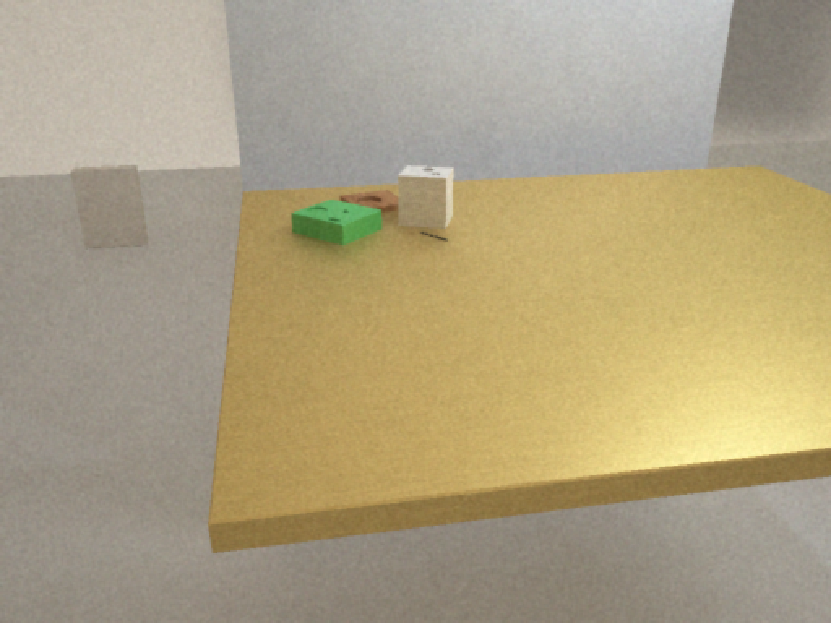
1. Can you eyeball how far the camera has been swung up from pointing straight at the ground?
65 deg
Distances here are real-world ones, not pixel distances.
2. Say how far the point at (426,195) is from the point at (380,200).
15 cm
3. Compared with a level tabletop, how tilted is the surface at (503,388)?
0 deg
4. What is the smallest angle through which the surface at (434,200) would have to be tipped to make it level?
90 deg
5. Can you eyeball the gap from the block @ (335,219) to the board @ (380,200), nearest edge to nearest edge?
3 cm
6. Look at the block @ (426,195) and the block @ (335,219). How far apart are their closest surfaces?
3 cm
